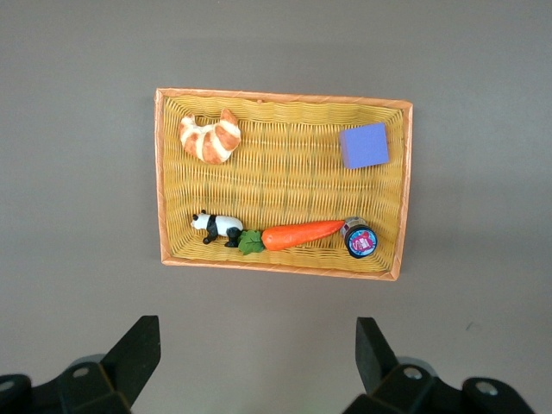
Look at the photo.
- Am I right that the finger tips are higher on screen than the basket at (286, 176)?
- No.
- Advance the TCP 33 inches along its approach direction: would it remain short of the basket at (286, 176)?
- No.
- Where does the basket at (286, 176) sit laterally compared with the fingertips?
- The horizontal offset in the image from the tool tip to the basket at (286, 176) is 2.3 centimetres to the right.
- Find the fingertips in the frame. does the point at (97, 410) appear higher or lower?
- The point at (97, 410) is lower in the frame.
